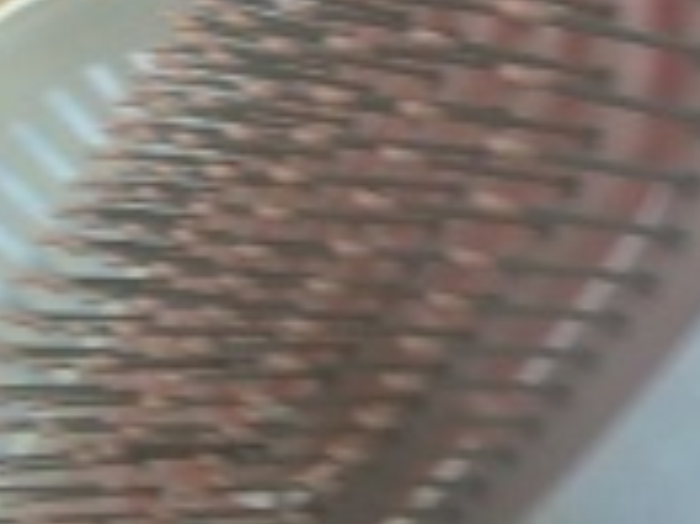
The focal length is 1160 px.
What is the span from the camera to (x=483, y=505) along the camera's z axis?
137 mm

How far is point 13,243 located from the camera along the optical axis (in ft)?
0.66

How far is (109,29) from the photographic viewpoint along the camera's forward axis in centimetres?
18.1

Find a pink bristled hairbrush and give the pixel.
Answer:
(472, 141)

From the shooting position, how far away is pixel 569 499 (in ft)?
0.74

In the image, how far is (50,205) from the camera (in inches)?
7.97
